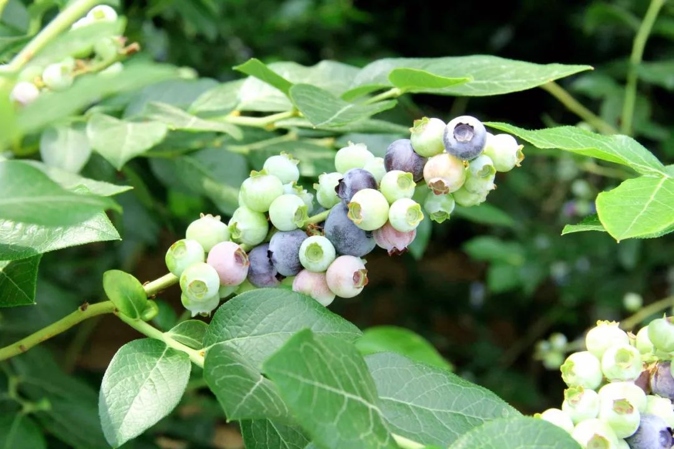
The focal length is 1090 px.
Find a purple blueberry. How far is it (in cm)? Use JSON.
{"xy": [347, 234], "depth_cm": 27.0}
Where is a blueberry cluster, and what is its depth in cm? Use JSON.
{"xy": [344, 215], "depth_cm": 27.1}
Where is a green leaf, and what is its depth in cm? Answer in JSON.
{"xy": [472, 68], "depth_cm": 33.4}
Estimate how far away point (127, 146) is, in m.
0.336
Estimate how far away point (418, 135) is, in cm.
27.2
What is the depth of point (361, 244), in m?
0.274
